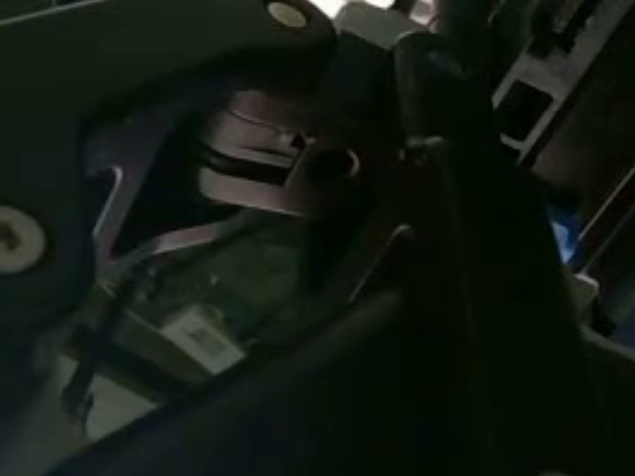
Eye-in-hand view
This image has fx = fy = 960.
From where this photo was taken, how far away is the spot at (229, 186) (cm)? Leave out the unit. 11.0
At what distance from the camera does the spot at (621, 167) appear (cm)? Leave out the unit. 12.7
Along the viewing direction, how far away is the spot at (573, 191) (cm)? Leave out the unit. 13.0
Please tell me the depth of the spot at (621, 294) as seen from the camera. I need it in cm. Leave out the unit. 12.3
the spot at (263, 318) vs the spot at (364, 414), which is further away spot at (263, 318)
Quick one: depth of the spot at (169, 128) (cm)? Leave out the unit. 9.9
